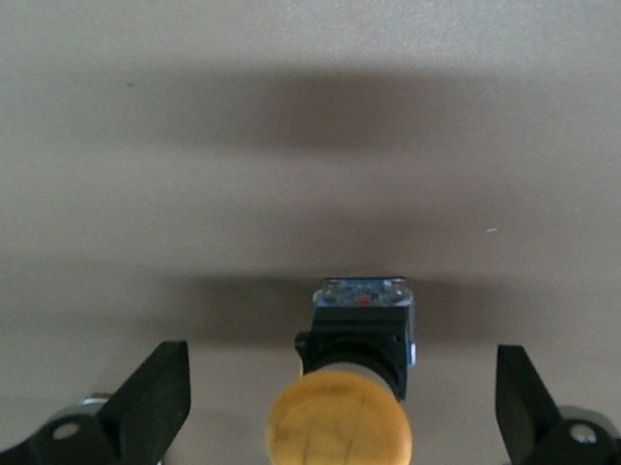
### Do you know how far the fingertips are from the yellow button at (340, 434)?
1.3 in

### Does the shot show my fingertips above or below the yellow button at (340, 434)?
above

